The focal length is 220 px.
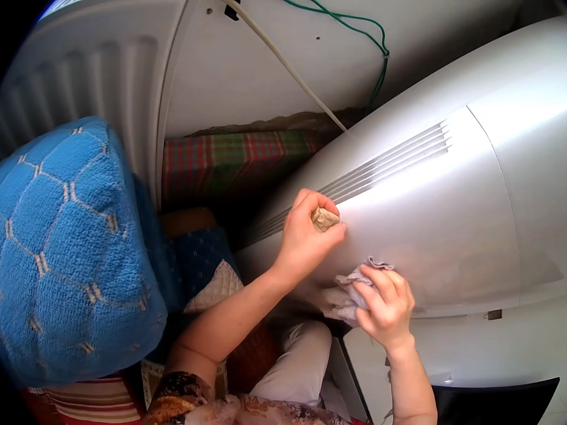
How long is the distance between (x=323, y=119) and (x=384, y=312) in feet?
1.843

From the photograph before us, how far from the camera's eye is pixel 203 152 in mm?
432

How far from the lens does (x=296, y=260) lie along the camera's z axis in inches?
10.48

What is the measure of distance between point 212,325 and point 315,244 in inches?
7.39

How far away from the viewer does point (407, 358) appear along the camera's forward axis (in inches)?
10.25

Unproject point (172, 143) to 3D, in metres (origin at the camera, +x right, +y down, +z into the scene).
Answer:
(-0.229, -0.142, 0.391)

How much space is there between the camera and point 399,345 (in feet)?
0.875

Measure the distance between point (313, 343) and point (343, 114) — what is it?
69.1cm

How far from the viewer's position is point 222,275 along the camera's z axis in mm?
468

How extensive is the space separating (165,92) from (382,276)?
474mm

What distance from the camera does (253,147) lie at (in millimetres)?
509

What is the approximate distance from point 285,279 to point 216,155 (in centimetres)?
31.6

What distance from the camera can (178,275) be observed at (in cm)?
41.0

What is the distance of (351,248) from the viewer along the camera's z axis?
333 millimetres

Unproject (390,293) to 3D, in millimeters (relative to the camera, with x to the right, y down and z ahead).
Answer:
(153, 117, 272)

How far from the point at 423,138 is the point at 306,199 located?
17.8 cm

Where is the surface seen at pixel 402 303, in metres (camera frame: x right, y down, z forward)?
(0.174, 0.136, 0.269)

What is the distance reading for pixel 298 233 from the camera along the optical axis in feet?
0.906
